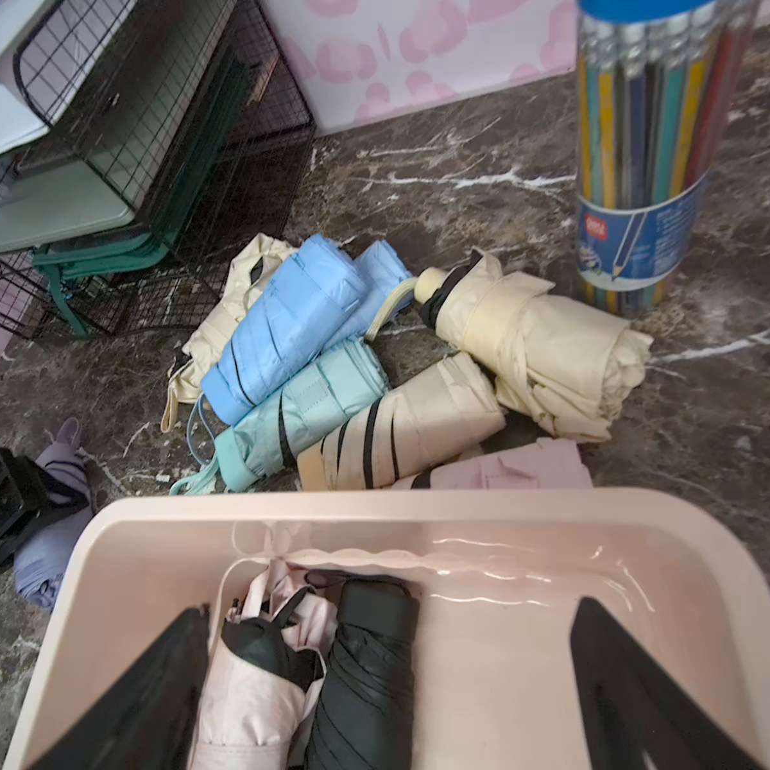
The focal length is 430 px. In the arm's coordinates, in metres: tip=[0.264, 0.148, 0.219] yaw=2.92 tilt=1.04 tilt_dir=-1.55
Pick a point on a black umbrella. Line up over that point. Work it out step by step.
Black umbrella: at (367, 666)
Spot straight below the gripper: (507, 651)
Gap right in the picture ~ -0.075 m
Gap up in the picture ~ -0.007 m
Picture right, in the arm's axes = (cos(yaw), sin(yaw)) = (cos(2.92), sin(2.92)) = (-0.976, 0.220)
Picture up, in the arm's axes = (-sin(yaw), cos(yaw)) = (-0.220, -0.976)
Move = gap right * picture right + gap up * picture up = -0.075 * (-0.976, 0.220) + (-0.007) * (-0.220, -0.976) = (0.075, -0.010) m
Goal = tip + move = (0.264, 0.148) + (0.075, -0.010) = (0.339, 0.138) m
Length of the move = sqrt(0.075**2 + (-0.010)**2) = 0.076 m
Lined up before the move (within 0.02 m)? 0.076 >= 0.02, so no
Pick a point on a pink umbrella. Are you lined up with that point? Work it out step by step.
Pink umbrella: at (255, 699)
Spot straight below the gripper: (507, 651)
Gap right in the picture ~ -0.129 m
Gap up in the picture ~ -0.022 m
Picture right, in the arm's axes = (cos(yaw), sin(yaw)) = (cos(2.92), sin(2.92)) = (-0.976, 0.220)
Picture up, in the arm's axes = (-sin(yaw), cos(yaw)) = (-0.220, -0.976)
Move = gap right * picture right + gap up * picture up = -0.129 * (-0.976, 0.220) + (-0.022) * (-0.220, -0.976) = (0.131, -0.007) m
Goal = tip + move = (0.264, 0.148) + (0.131, -0.007) = (0.395, 0.141) m
Length of the move = sqrt(0.131**2 + (-0.007)**2) = 0.131 m
Lined up (within 0.02 m)? 0.131 >= 0.02, so no
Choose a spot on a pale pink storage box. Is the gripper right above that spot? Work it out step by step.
Pale pink storage box: at (355, 504)
Spot straight below the gripper: (507, 651)
Gap right in the picture ~ -0.038 m
Gap up in the picture ~ 0.049 m
Picture right, in the arm's axes = (cos(yaw), sin(yaw)) = (cos(2.92), sin(2.92)) = (-0.976, 0.220)
Picture up, in the arm's axes = (-sin(yaw), cos(yaw)) = (-0.220, -0.976)
Move = gap right * picture right + gap up * picture up = -0.038 * (-0.976, 0.220) + 0.049 * (-0.220, -0.976) = (0.026, -0.056) m
Goal = tip + move = (0.264, 0.148) + (0.026, -0.056) = (0.290, 0.092) m
Length of the move = sqrt(0.026**2 + (-0.056)**2) = 0.062 m
Lined up (within 0.02 m)? 0.062 >= 0.02, so no
